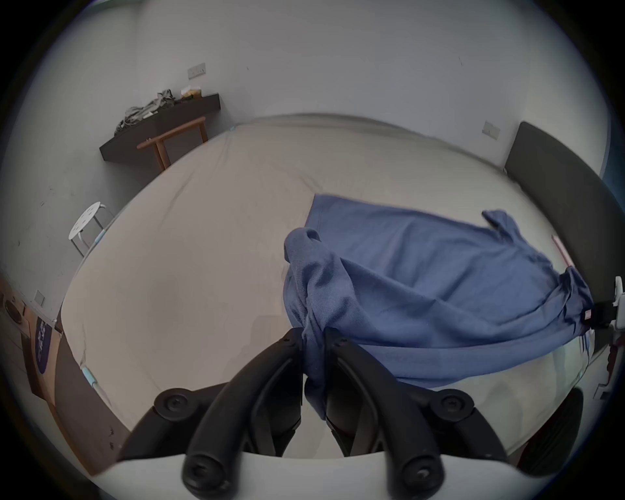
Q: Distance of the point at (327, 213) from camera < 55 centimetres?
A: yes
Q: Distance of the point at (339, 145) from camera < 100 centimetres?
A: yes
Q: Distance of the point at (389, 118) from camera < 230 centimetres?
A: yes
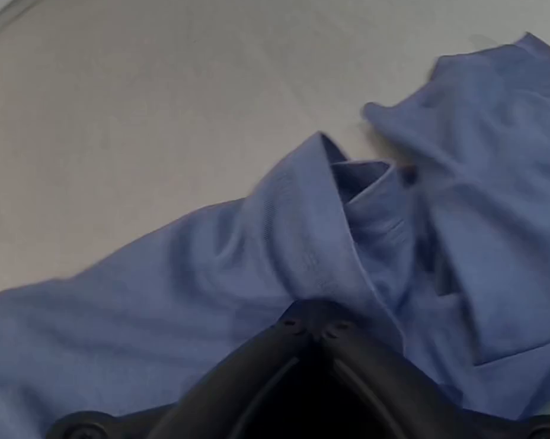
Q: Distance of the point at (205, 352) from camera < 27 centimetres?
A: yes
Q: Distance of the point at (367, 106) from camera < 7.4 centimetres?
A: no
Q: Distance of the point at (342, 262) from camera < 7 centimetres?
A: no
